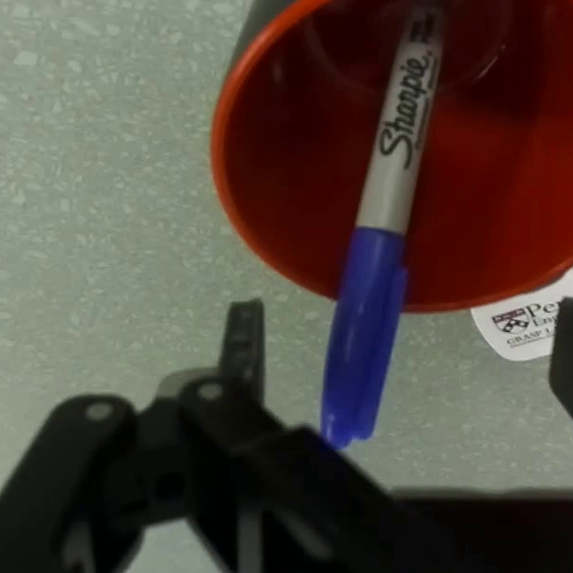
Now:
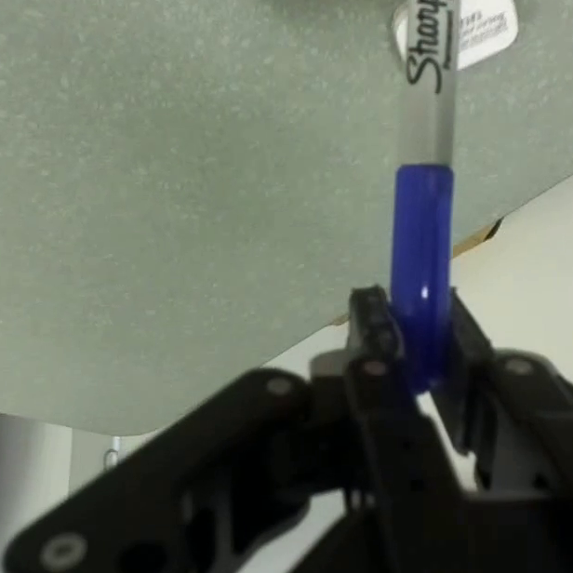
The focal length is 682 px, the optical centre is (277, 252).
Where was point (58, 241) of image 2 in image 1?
hidden
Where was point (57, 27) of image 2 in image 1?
[67, 271]
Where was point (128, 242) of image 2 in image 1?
hidden
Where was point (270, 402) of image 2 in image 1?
on the gripper
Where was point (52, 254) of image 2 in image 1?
hidden
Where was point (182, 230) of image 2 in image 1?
hidden
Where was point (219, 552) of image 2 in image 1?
on the gripper
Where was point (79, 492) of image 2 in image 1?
on the gripper
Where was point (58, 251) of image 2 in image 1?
hidden
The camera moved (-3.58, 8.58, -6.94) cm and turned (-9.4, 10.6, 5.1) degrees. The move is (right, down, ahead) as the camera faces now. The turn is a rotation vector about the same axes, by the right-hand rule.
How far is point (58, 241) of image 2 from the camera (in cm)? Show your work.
In image 1: hidden, so can't triangulate
Depth ≈ 48.6 cm
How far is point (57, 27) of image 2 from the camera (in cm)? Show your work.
In image 1: (67, 271)
Lens distortion: small
Without the rotation = (67, 271) rotated by (9.4, -10.6, -5.1) degrees = (-86, 182)
Shift in y = 182 − 27 = 155 px
Pixels from centre = 182 − 252 = -70 px
Depth = (focal length × move down − pixels from centre × move ahead) / shift = (682 × 8.58 − (-70) × (-6.94)) / 155 = (5851.56 − 485.8) / 155 = 5365.76 / 155 = 34.6 cm
